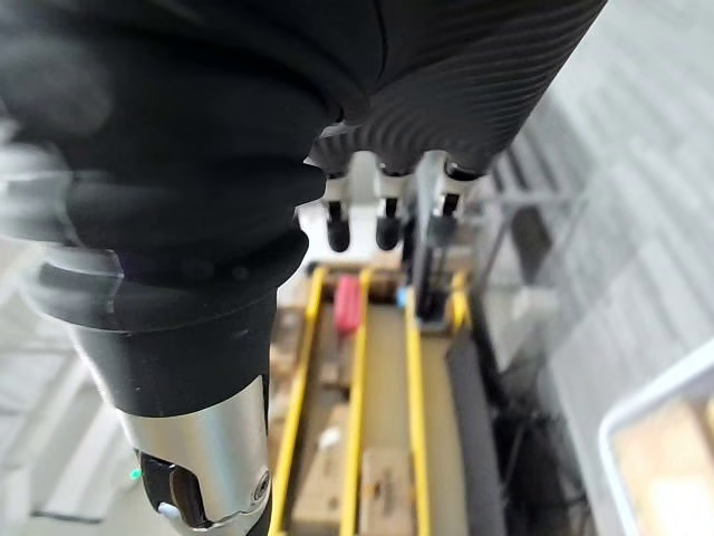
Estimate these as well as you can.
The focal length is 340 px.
1. Say which is nearer to the lens: the spot at (432, 39) or the spot at (655, 64).
The spot at (432, 39)
2. From the camera's viewpoint, is the spot at (229, 367) closer in than the spot at (625, 213)? (yes/no)
Yes
3. what is distance of the spot at (148, 427) to the camera
(Unit: inches) A rough figure will do.
About 3 inches
